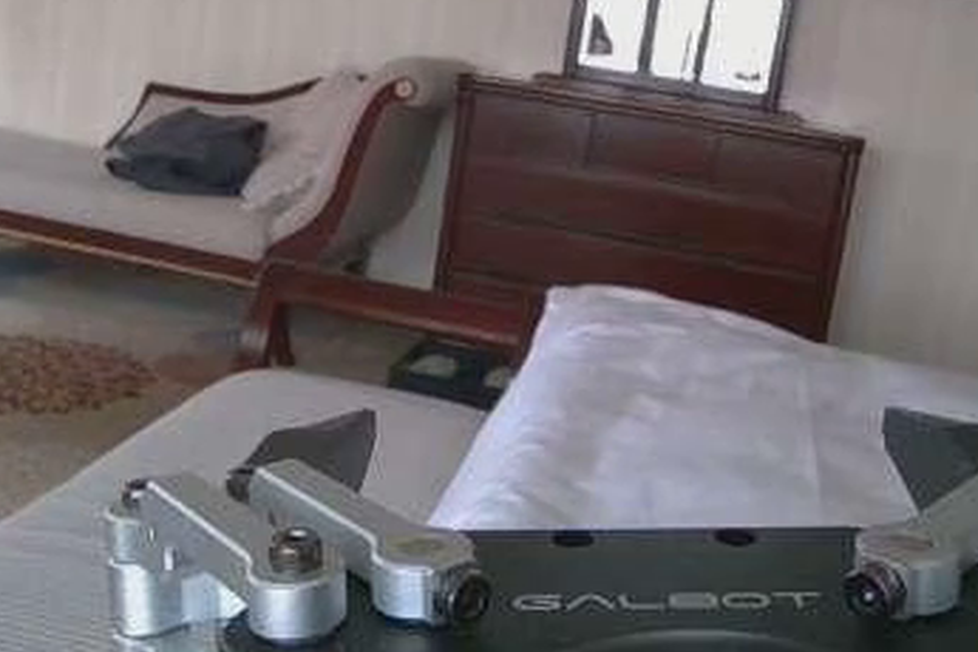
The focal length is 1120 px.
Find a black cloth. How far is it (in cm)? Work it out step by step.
Location: (185, 154)
Edge pixels: (115, 139), (255, 162)
Apparent span = sqrt((255 - 115)^2 + (162 - 139)^2) = 142 px
True span: about 43.2 cm
Depth = focal length * true span / apparent span = 1120 * 43.2 / 142 = 340.7 cm
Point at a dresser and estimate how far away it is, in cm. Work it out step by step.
Location: (582, 182)
Edge pixels: (448, 178), (847, 229)
Apparent span = sqrt((847 - 448)^2 + (229 - 178)^2) = 402 px
True span: about 114.5 cm
Depth = focal length * true span / apparent span = 1120 * 114.5 / 402 = 319.0 cm
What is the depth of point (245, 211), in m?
3.146
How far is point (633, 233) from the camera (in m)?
3.211
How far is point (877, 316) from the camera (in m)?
3.601
